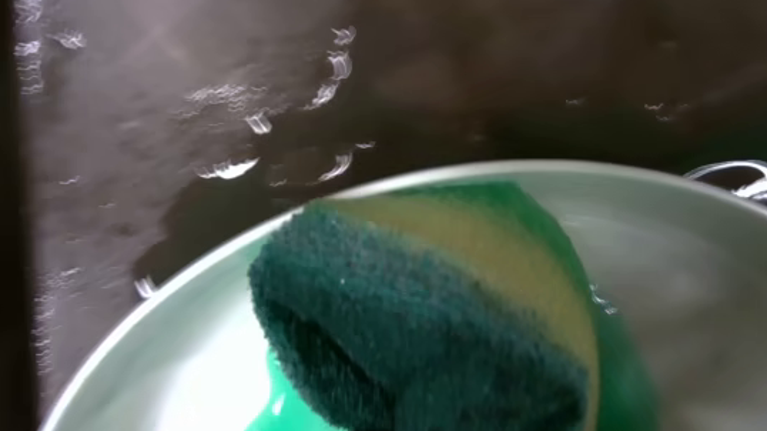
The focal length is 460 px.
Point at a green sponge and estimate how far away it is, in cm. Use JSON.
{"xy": [449, 346], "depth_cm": 6.7}
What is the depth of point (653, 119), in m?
0.09
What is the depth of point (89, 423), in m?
0.10
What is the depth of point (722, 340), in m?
0.10
